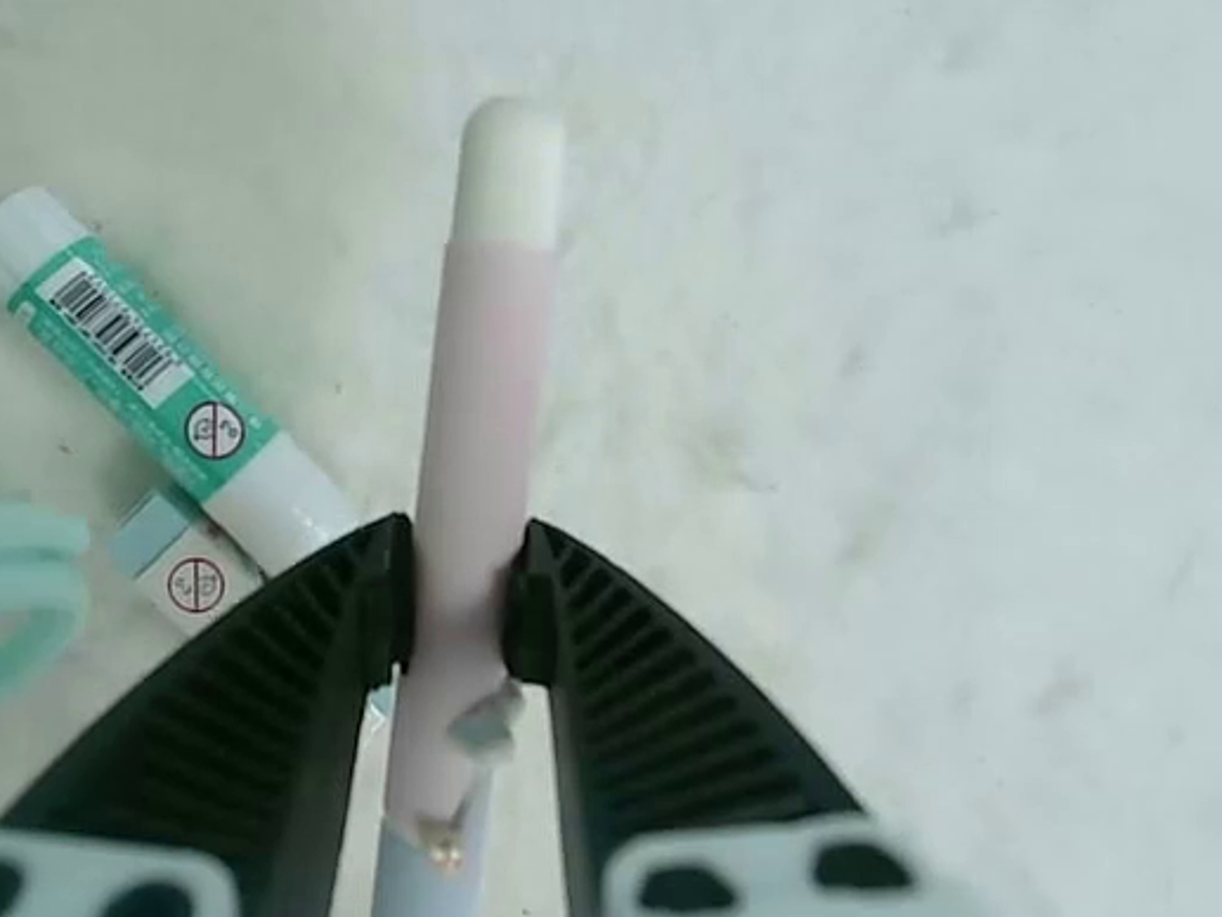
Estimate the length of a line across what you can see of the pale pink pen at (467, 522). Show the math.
Physical size ≈ 1.3 cm
Endpoints: (417, 517), (523, 528)
Size in pixels = sqrt((523 - 417)^2 + (528 - 517)^2) = 107 px
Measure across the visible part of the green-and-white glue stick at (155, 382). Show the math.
Physical size ≈ 1.9 cm
Endpoints: (118, 420), (195, 343)
Size in pixels = sqrt((195 - 118)^2 + (420 - 343)^2) = 109 px
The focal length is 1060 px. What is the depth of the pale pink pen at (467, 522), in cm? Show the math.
Depth = focal length * physical size / size in pixels = 1060 * 1.3 / 107 = 12.9 cm
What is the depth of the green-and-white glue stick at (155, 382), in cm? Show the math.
Depth = focal length * physical size / size in pixels = 1060 * 1.9 / 109 = 18.5 cm
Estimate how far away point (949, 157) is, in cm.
21.1
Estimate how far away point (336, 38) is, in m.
0.204
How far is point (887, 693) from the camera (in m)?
0.232
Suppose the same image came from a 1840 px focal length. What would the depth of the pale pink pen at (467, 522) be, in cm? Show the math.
Depth = focal length * physical size / size in pixels = 1840 * 1.3 / 107 = 22.4 cm
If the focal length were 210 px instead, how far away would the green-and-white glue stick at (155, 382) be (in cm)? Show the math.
Depth = focal length * physical size / size in pixels = 210 * 1.9 / 109 = 3.7 cm
